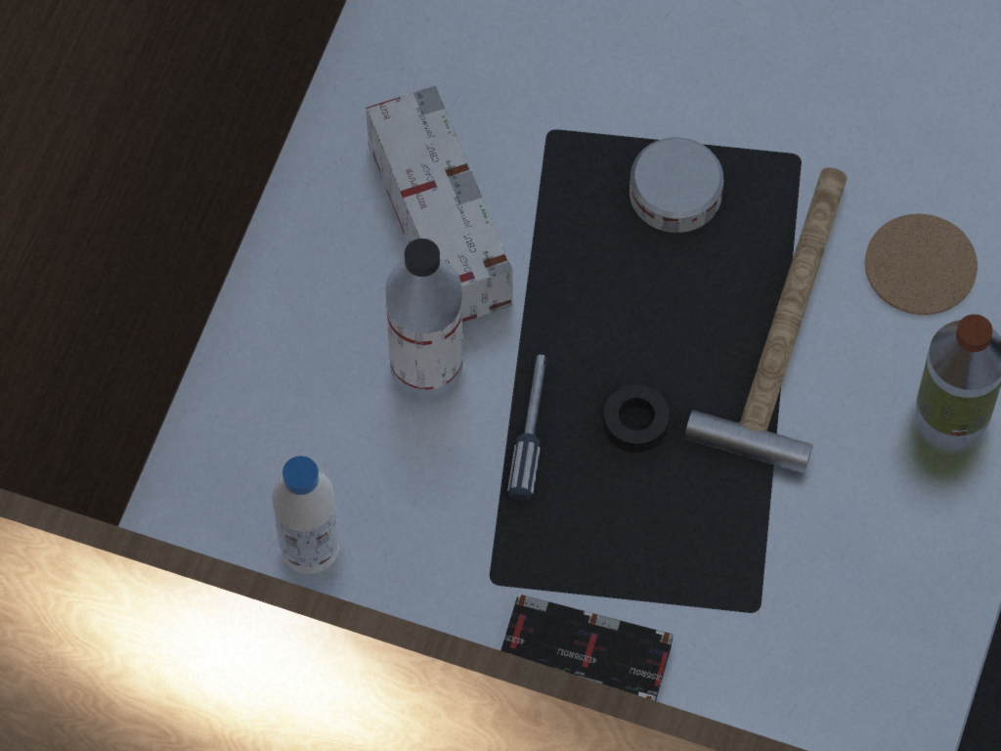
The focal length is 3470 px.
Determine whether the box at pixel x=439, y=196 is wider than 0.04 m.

Yep

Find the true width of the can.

0.08 m

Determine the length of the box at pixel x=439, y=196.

0.21 m

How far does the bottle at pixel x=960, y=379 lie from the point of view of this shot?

2.98 m

